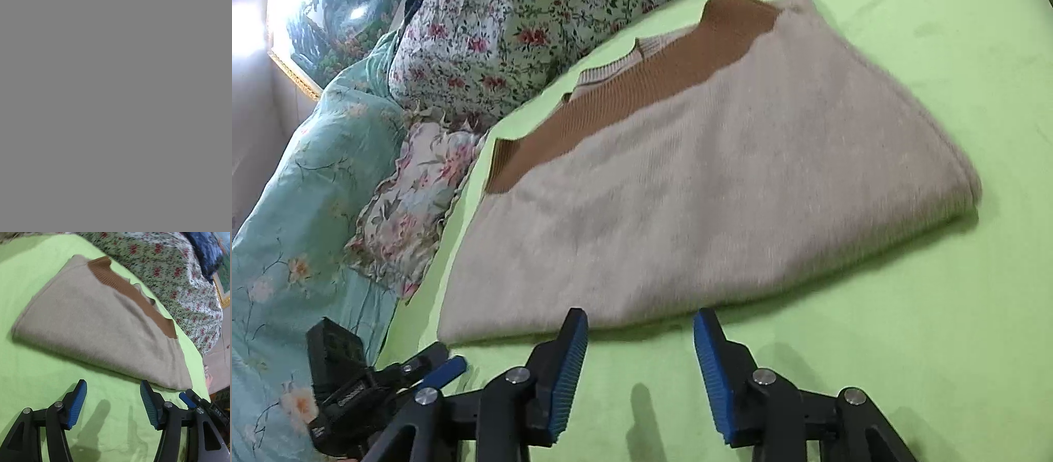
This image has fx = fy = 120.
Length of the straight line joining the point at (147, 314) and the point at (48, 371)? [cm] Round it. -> 30 cm
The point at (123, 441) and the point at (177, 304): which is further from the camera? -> the point at (177, 304)
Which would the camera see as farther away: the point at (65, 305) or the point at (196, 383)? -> the point at (196, 383)
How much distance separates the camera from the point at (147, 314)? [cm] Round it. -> 32 cm
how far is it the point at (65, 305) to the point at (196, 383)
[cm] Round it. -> 64 cm
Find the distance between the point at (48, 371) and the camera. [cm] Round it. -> 11 cm
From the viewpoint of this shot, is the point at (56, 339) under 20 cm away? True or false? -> true
